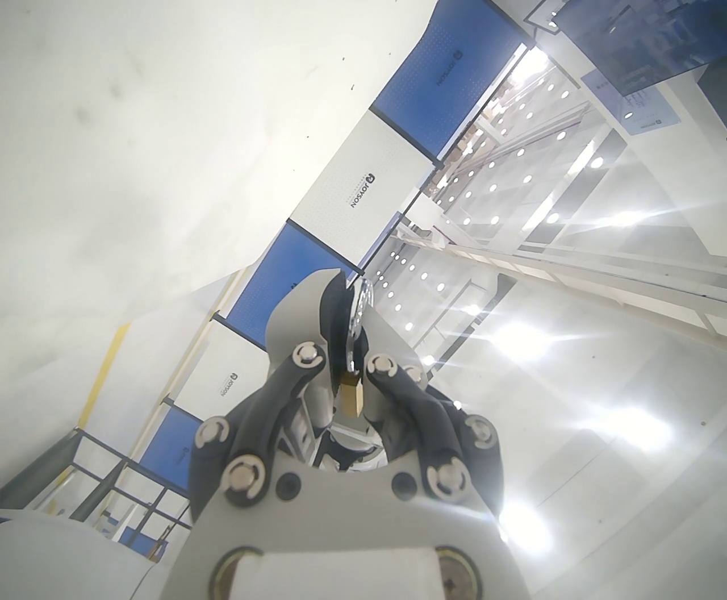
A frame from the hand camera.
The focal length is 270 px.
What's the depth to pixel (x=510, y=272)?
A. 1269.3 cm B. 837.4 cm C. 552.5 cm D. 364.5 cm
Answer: C
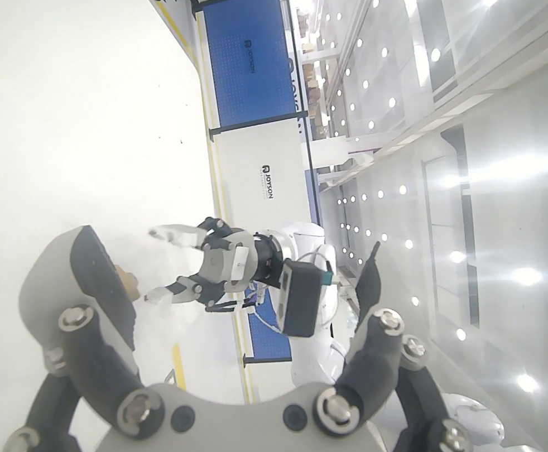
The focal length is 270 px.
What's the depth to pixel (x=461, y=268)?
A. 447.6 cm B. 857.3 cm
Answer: A
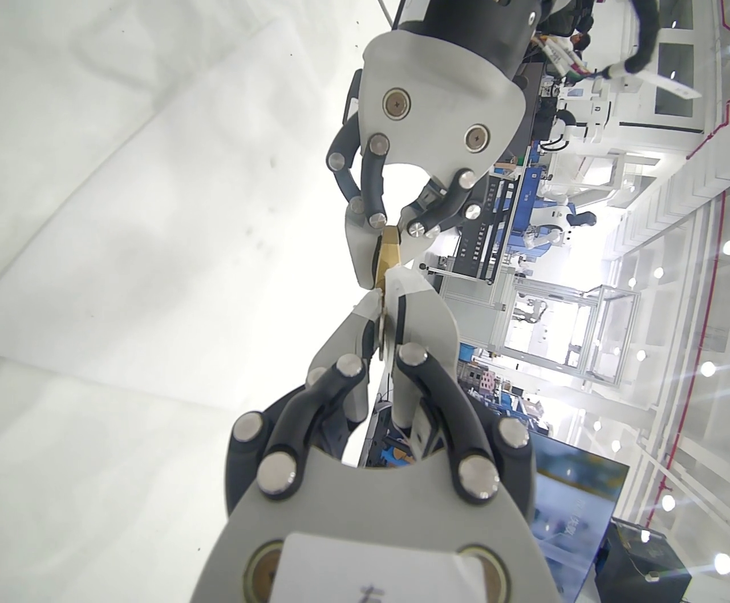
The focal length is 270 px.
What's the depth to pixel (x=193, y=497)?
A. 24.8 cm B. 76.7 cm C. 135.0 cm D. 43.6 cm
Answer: A
